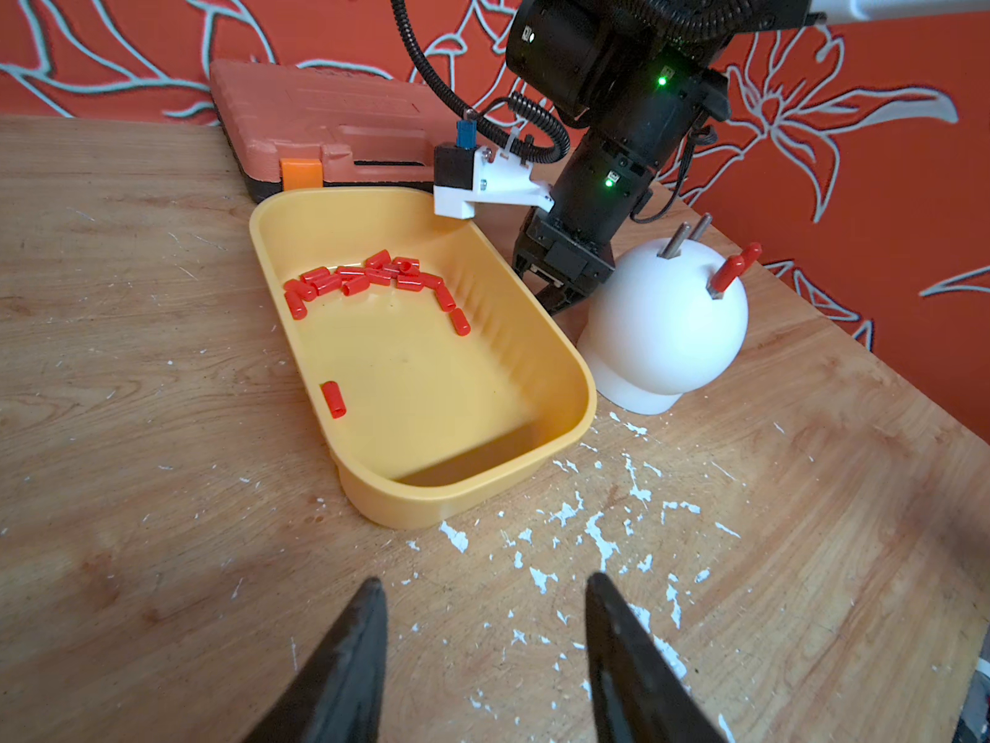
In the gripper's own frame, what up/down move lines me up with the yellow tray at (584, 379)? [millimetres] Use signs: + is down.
42
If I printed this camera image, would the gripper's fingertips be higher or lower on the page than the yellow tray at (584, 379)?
lower
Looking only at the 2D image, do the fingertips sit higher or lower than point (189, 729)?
higher
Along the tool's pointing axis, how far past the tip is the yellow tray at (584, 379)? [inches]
6.7
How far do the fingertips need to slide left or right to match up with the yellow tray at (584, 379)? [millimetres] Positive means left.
-65
